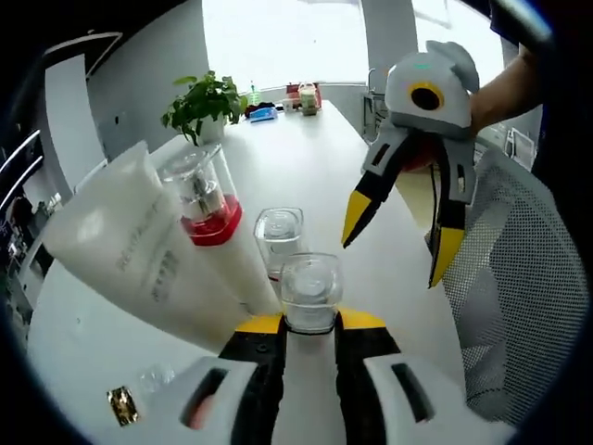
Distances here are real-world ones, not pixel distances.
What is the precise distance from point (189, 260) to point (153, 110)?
293.6cm

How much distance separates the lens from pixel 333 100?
1.810 metres

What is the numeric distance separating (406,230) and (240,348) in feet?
0.871

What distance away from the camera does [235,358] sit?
59 millimetres

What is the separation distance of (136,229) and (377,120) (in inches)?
86.01

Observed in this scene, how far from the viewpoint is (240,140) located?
0.676m

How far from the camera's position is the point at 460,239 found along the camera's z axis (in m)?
0.110

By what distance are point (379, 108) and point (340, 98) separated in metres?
0.464

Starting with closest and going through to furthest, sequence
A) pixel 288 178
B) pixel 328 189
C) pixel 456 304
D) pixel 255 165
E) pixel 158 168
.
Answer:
pixel 456 304 < pixel 328 189 < pixel 288 178 < pixel 255 165 < pixel 158 168

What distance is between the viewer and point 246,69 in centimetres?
164.1

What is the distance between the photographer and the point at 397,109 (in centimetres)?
12.7

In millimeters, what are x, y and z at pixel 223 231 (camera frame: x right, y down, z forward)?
(-44, 5, 106)

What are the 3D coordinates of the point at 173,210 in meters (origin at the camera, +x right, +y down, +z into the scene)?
(-0.059, -0.005, 0.078)

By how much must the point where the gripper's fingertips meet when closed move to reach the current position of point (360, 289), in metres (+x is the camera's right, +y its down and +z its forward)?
(0.070, 0.024, 0.075)

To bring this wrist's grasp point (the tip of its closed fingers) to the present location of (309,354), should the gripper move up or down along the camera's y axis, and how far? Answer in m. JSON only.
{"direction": "down", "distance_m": 0.073}

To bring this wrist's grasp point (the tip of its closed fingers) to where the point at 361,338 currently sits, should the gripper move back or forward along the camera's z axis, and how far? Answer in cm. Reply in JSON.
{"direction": "back", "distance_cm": 5.6}

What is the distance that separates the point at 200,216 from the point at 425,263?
0.821 feet

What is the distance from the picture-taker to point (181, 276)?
0.072m

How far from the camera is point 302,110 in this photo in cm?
91.0

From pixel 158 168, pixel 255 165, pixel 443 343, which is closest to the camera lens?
pixel 443 343

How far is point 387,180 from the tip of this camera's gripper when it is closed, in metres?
0.124

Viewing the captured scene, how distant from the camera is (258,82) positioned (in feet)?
5.750

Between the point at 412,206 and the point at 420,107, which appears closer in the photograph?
the point at 420,107

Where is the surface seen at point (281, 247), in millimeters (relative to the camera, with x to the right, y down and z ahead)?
(-10, 14, 105)

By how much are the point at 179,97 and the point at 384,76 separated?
2.027 m

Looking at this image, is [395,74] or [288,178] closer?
[395,74]

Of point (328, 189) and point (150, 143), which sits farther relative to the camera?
point (150, 143)
